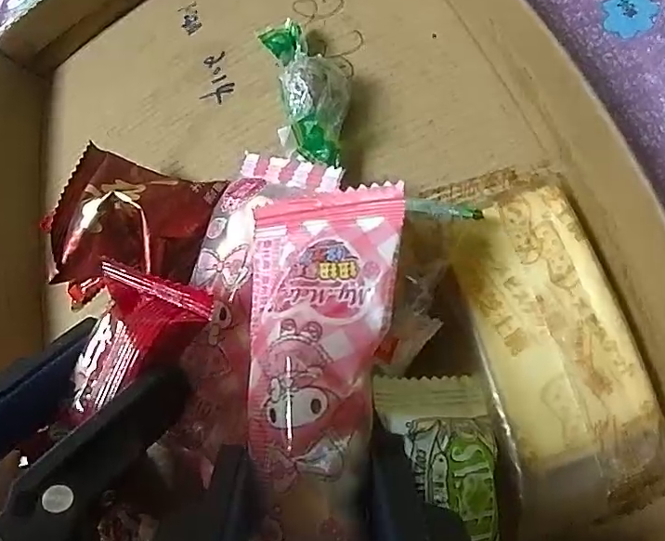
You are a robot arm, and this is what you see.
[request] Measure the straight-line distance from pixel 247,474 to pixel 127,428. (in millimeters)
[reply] Estimated: 33 mm.
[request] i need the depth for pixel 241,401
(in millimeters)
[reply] Somewhere near 136 mm.
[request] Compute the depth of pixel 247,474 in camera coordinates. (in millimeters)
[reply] Roughly 106 mm.
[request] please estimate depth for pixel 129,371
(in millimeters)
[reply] Roughly 131 mm.
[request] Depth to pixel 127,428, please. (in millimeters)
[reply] Pixel 127,428 sits about 119 mm away.
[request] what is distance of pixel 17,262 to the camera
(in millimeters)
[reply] I'd say 216 mm.
